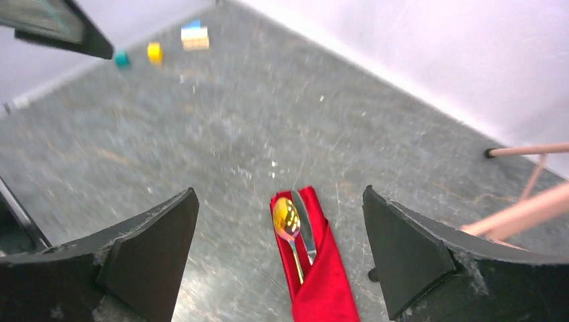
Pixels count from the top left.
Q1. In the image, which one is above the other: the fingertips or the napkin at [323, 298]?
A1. the fingertips

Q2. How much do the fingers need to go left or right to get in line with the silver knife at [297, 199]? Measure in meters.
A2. right by 0.027 meters

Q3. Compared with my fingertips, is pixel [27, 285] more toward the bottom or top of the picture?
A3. bottom

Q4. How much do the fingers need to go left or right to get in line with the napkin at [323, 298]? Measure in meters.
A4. right by 0.058 meters

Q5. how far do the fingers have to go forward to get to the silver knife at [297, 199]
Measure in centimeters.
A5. 18.7 centimeters

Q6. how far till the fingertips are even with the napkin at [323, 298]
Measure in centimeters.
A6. 2.6 centimeters

